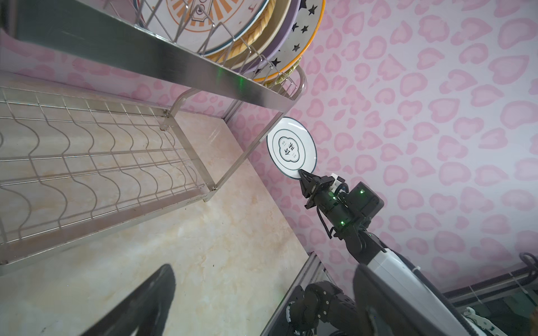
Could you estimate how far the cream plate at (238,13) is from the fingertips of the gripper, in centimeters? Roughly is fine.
26 cm
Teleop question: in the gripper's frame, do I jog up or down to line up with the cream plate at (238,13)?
up
